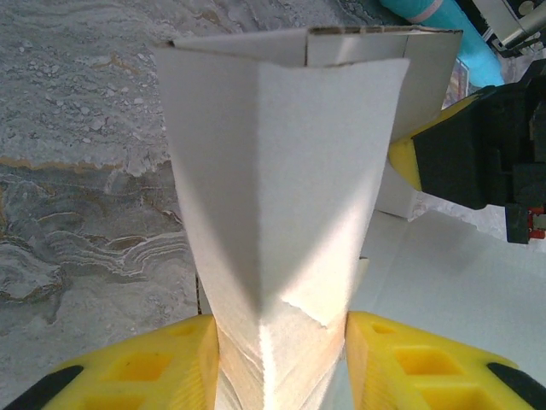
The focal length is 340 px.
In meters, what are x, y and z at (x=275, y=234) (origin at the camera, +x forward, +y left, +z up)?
(0.061, 0.000, -0.005)

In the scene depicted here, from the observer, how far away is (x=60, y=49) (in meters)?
0.145

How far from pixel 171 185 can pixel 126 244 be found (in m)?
0.036

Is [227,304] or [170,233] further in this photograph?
[170,233]

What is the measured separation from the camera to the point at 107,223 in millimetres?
152

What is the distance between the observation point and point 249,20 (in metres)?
0.204

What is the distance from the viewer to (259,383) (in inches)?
3.16

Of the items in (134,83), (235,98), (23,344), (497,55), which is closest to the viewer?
(235,98)

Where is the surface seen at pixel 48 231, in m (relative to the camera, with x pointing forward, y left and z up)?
(0.139, 0.096, -0.011)

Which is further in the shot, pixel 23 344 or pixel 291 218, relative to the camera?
pixel 23 344

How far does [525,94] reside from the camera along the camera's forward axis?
150 mm

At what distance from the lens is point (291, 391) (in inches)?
3.40

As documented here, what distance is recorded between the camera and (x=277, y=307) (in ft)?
0.228

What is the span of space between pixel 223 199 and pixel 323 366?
0.061m

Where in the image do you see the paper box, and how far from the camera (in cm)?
[281, 188], 5.7 cm

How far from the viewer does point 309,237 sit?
67 mm

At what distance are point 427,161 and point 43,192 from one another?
0.196 metres

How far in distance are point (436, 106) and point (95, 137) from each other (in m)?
0.192
